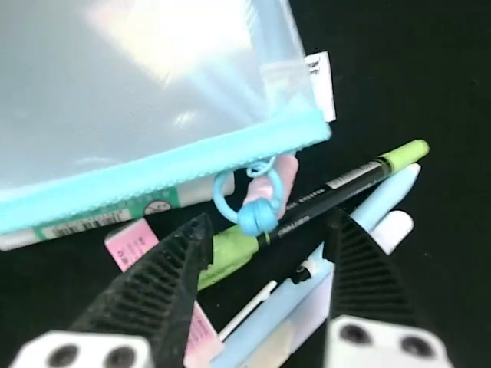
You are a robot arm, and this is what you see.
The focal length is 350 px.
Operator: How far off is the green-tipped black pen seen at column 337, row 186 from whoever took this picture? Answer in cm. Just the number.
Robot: 15.2
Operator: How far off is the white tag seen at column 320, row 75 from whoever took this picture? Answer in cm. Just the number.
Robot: 16.3
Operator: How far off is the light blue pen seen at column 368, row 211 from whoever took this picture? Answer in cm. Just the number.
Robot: 16.2
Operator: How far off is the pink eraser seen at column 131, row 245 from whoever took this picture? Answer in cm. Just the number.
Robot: 12.3
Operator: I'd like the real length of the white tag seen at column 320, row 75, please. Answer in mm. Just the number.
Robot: 32
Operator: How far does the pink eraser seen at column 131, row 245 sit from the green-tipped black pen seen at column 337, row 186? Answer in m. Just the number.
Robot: 0.088
